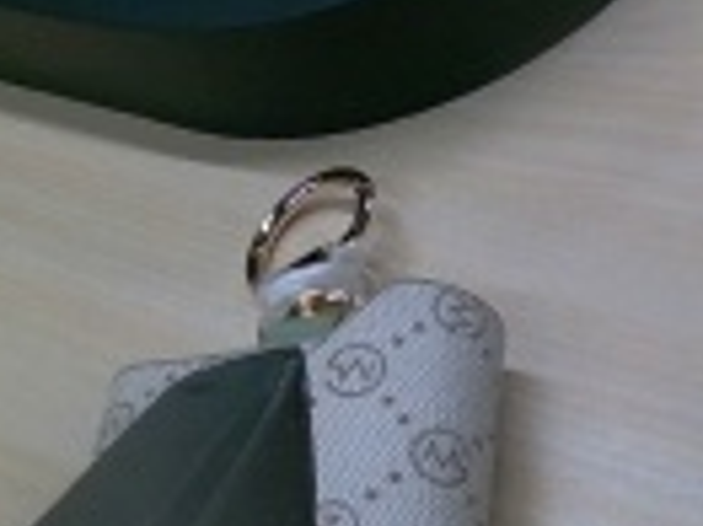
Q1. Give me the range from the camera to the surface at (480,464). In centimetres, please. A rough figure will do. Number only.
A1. 16

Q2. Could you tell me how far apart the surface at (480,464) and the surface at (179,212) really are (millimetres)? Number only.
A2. 103

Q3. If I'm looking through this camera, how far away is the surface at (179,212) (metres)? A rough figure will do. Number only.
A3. 0.24

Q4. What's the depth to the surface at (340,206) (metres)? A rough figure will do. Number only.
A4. 0.22

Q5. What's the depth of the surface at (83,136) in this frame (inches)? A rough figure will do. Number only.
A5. 11

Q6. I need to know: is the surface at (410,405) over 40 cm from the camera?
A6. No

